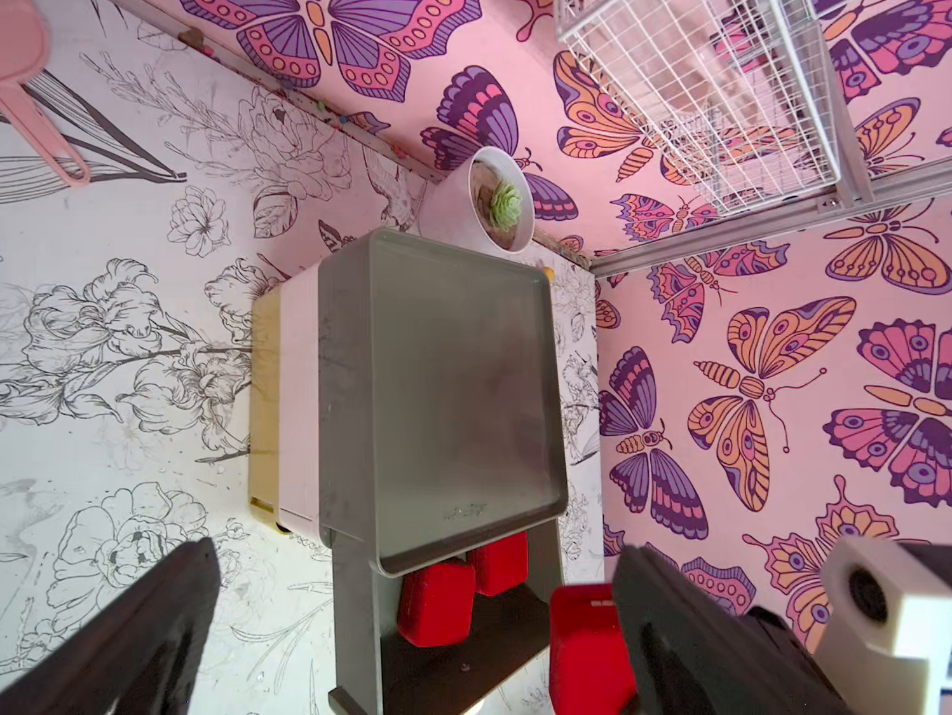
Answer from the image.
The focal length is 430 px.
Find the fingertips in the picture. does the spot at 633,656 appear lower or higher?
The spot at 633,656 is lower in the picture.
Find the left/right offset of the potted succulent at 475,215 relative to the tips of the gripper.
Lining my fingers up with the potted succulent at 475,215 takes a sideways move of 64 mm to the right.
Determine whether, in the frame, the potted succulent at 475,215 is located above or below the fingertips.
In the frame, the potted succulent at 475,215 is above the fingertips.
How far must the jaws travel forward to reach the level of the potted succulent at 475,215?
The forward offset of the potted succulent at 475,215 from the gripper's fingertips along the approach axis is 432 mm.
